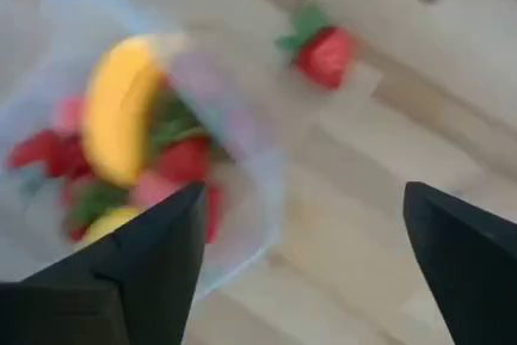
4 centimetres of clearance, enough for the red strawberry located at <322, 61>?
=> Yes.
I'd like the distance from the camera to the red strawberry located at <322, 61>.
=> 20 centimetres.
